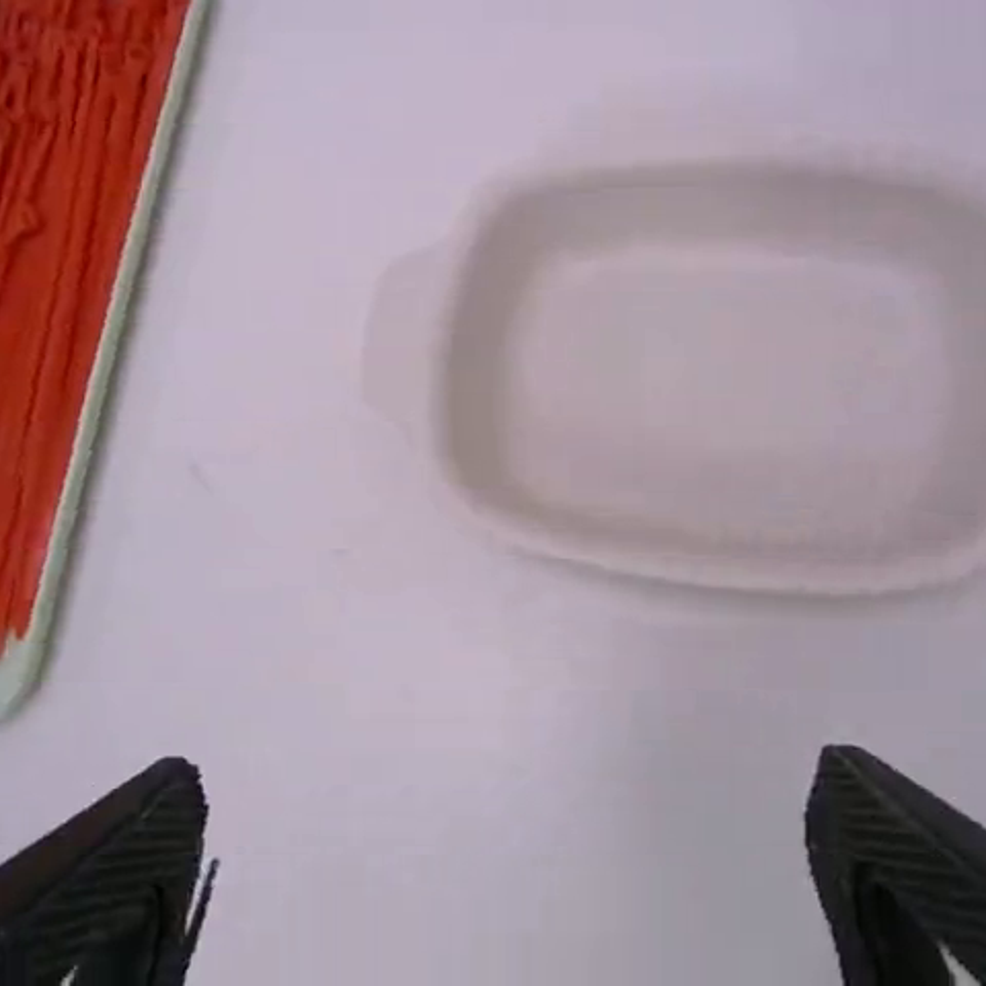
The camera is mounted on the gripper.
- TCP to the white two-handled dish at pixel [748, 381] along tool axis (inches): 8.3
- the white two-handled dish at pixel [748, 381] sideways correction (inches): right 3.4
